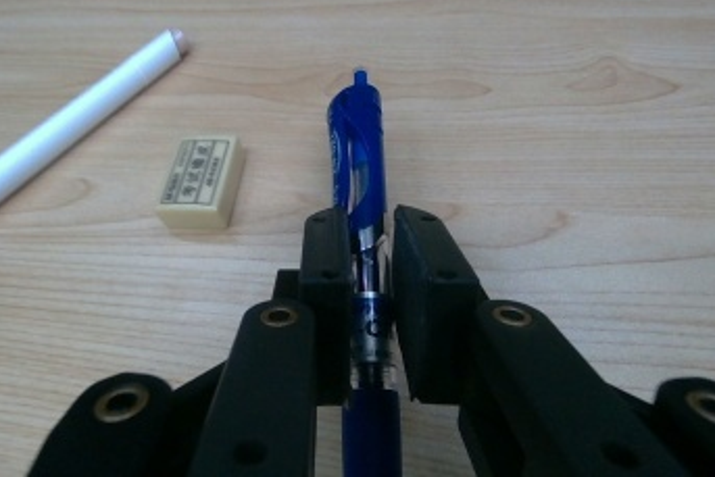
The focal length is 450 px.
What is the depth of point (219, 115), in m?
0.18
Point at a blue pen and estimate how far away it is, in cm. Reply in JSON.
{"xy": [355, 155], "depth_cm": 11.4}
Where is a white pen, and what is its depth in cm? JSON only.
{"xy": [40, 142], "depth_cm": 17.2}
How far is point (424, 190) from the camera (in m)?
0.15
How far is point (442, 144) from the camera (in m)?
0.16
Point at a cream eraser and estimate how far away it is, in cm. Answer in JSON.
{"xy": [201, 182], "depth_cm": 14.9}
